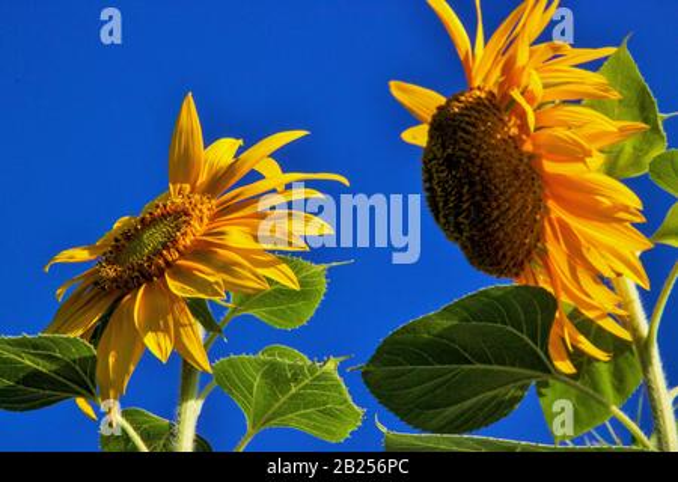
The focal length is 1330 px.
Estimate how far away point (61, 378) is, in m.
0.92
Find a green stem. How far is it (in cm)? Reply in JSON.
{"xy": [612, 410], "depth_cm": 83.8}
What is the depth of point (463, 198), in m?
0.89
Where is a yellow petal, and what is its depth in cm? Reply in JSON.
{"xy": [273, 186], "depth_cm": 99.5}
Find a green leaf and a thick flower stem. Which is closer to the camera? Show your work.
Green leaf: at (475, 443), depth ≈ 82.2 cm
Thick flower stem: at (187, 408), depth ≈ 91.1 cm
Compare the depths: 82.2 < 91.1
Closer: green leaf
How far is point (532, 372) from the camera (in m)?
0.87
